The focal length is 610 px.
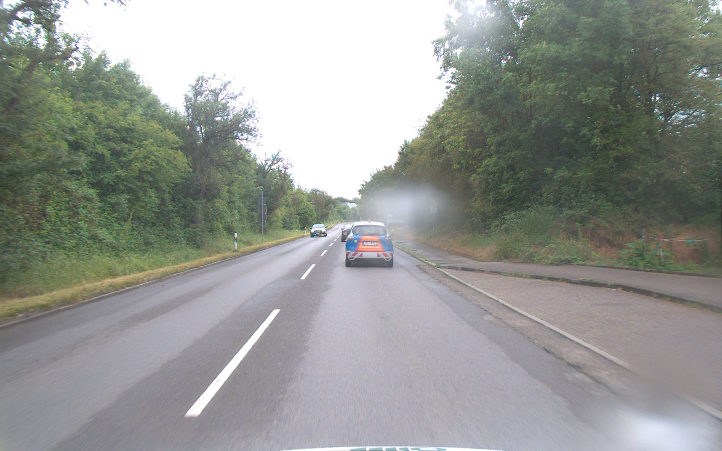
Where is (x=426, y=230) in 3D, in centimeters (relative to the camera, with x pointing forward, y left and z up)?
(5172, -507, -70)

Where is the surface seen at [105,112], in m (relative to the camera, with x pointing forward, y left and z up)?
(26.84, 11.58, 4.60)

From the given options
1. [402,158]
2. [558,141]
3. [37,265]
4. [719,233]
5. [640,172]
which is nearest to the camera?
[37,265]

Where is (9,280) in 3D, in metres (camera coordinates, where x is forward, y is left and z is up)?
(15.65, 9.21, -1.44)

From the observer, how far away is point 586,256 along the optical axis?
1909 cm

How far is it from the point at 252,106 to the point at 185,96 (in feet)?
13.8

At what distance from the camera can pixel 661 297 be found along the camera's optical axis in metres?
11.8

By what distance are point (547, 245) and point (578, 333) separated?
1219 centimetres

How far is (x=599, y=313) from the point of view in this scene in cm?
1019

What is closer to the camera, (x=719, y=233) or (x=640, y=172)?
(x=719, y=233)

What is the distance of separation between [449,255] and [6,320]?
20.3m

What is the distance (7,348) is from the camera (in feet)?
26.6

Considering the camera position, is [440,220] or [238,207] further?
[238,207]

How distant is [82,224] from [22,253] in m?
4.47

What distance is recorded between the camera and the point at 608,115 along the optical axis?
2174cm

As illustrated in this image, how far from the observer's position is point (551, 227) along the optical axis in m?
21.6

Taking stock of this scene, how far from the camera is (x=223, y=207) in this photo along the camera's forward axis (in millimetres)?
46290

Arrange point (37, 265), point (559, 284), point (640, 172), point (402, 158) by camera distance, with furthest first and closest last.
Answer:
point (402, 158) > point (640, 172) > point (37, 265) > point (559, 284)

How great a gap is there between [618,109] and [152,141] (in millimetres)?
19547

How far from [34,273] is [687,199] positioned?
69.8 ft

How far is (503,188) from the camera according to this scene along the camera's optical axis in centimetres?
2777

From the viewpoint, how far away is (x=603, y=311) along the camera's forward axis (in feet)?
34.2

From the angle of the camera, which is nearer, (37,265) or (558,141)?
(37,265)
